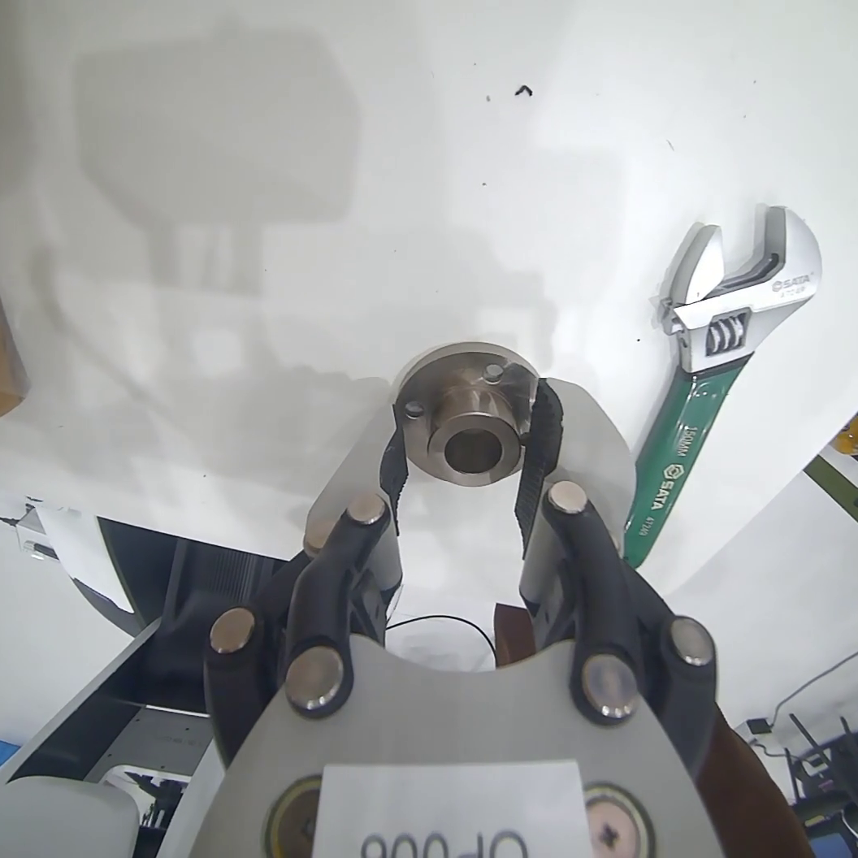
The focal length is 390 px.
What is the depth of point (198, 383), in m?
0.139
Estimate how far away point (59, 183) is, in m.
0.101
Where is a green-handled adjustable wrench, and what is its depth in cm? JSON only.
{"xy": [718, 317], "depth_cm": 11.8}
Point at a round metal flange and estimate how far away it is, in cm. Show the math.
Position in the image: (465, 400)
Edges: (449, 481), (476, 343)
Size in the image = sqrt((476 - 449)^2 + (481 - 343)^2) = 141 px
Physical size ≈ 4.6 cm
Depth = focal length * physical size / size in the image = 390 * 4.6 / 141 = 12.7 cm
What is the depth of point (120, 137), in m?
0.096
